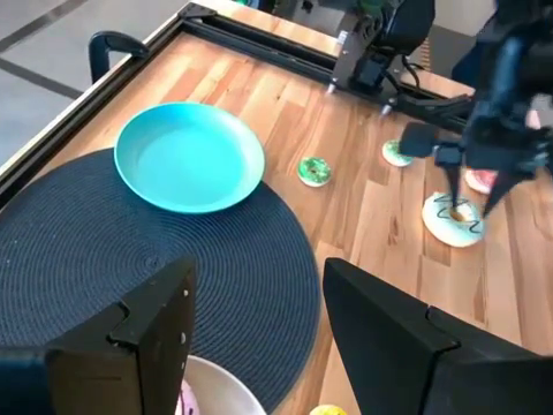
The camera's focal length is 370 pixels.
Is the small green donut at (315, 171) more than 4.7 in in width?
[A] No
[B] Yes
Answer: A
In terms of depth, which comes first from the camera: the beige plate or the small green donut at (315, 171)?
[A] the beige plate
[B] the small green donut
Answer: A
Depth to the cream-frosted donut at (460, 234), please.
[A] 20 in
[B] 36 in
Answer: A
